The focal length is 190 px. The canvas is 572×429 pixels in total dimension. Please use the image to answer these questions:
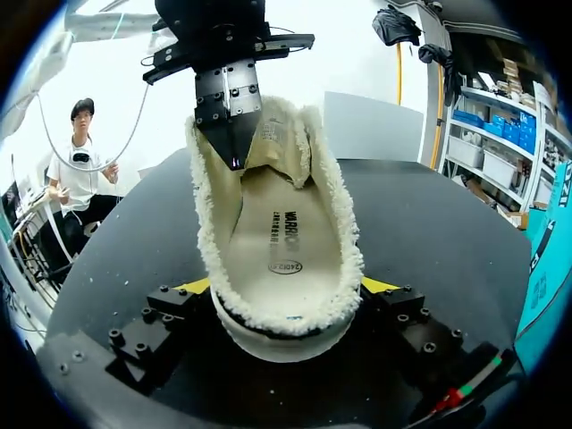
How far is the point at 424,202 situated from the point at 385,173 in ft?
0.361

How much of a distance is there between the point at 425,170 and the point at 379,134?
14.7cm

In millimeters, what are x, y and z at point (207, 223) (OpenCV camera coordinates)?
(-39, 5, 84)

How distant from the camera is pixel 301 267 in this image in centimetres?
9.2

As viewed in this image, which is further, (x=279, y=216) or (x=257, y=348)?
(x=279, y=216)

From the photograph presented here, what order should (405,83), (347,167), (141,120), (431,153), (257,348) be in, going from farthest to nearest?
(431,153), (405,83), (141,120), (347,167), (257,348)

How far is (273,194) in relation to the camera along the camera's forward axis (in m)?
0.147

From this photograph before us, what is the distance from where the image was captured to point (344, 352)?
74 mm

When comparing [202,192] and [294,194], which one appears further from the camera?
[294,194]

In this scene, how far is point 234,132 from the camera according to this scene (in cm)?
10.6

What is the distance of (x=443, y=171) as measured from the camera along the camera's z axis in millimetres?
1575

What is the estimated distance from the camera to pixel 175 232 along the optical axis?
0.518 ft

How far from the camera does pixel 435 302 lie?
90 mm

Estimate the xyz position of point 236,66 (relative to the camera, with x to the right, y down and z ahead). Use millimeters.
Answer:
(-36, -101, 96)

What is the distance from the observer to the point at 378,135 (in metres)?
0.359

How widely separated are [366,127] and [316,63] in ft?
4.250

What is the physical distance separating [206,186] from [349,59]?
5.730 feet
